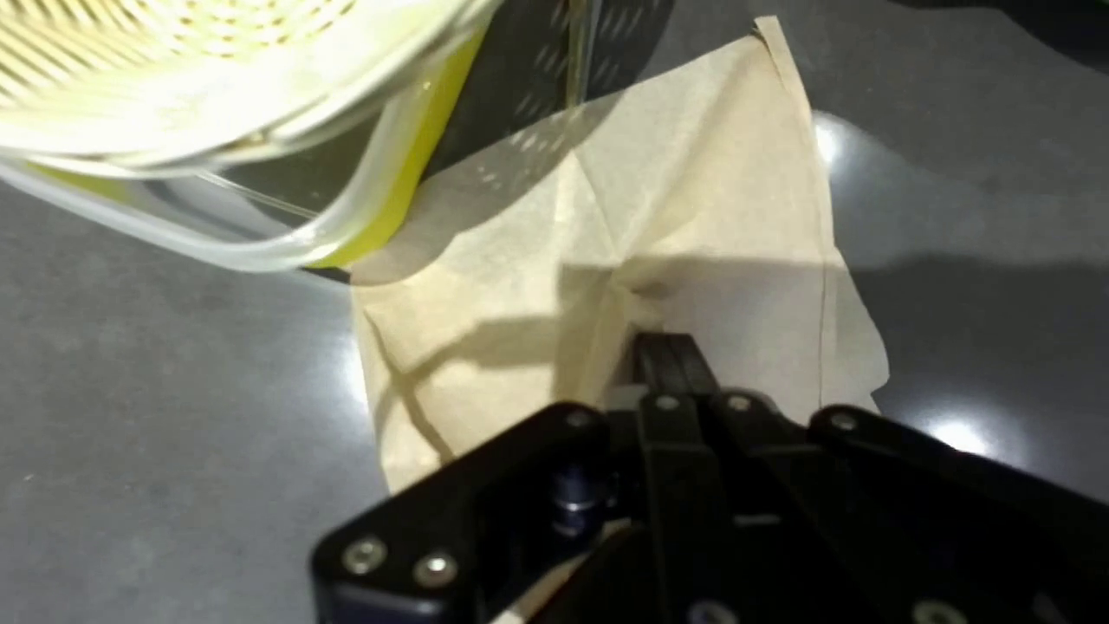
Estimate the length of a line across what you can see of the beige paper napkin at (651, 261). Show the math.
True span ≈ 16.1 cm
Endpoints: (361, 350), (829, 207)
Span in the image = √((829 - 361)² + (350 - 207)²) = 489 px
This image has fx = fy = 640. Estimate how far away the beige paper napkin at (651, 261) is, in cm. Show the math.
Distance = focal length × true span / span in the image = 640 × 16.1 / 489 = 21.1 cm
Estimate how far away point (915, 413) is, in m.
0.216
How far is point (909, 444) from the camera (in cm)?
11.4
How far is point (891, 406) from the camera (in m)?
0.216
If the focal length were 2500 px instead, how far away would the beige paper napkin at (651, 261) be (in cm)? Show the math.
Distance = focal length × true span / span in the image = 2500 × 16.1 / 489 = 82.3 cm
